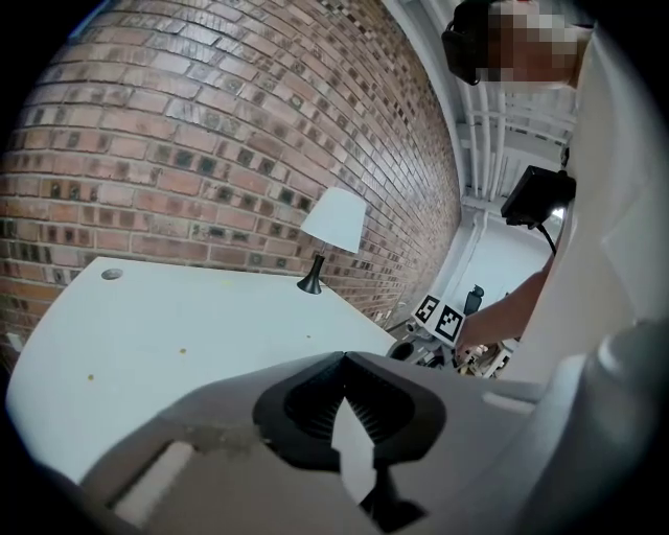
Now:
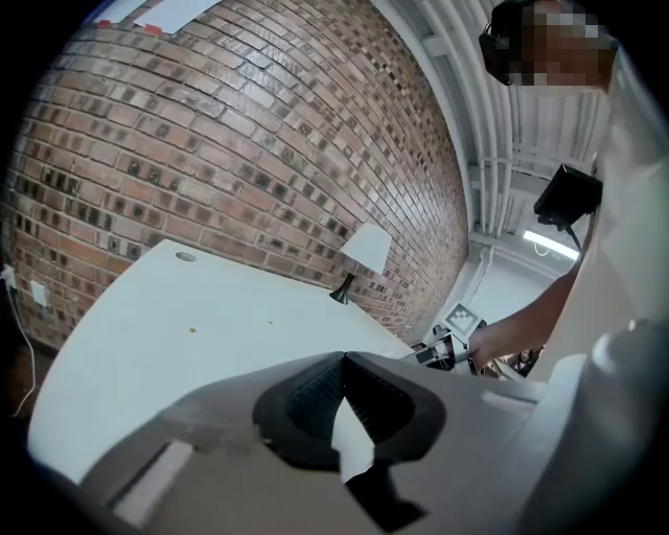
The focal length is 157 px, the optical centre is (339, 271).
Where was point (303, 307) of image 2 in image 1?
[247, 313]
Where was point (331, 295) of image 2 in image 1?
[299, 285]
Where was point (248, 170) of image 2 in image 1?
[165, 152]
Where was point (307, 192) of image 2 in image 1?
[244, 160]
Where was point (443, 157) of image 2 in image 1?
[427, 110]
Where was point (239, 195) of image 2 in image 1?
[160, 184]
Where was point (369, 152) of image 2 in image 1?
[327, 100]
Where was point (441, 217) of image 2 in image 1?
[430, 179]
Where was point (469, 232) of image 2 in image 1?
[461, 196]
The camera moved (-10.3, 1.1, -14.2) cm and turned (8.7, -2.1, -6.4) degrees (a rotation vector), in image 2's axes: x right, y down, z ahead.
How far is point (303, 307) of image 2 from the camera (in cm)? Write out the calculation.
Match in image 1: (247, 313)
Lens distortion: too large to triangulate
Depth ~ 45.3 cm
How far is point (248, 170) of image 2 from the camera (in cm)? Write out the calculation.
Match in image 1: (165, 152)
Lens distortion: too large to triangulate
Depth ~ 41.0 cm
